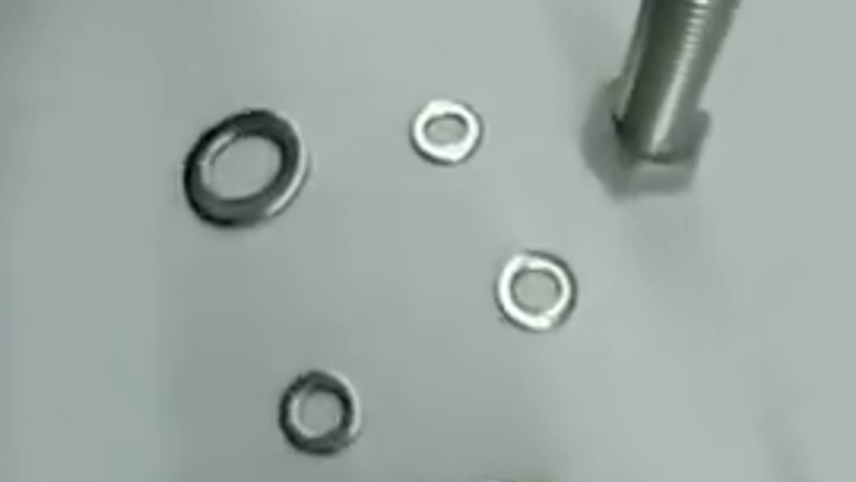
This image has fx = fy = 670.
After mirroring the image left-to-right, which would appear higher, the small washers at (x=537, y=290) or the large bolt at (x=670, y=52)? The large bolt.
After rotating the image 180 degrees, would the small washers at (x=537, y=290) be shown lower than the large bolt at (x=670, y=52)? No.
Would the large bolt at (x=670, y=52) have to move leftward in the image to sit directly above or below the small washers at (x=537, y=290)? Yes.
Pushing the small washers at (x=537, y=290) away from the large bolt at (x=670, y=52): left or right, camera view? Left.
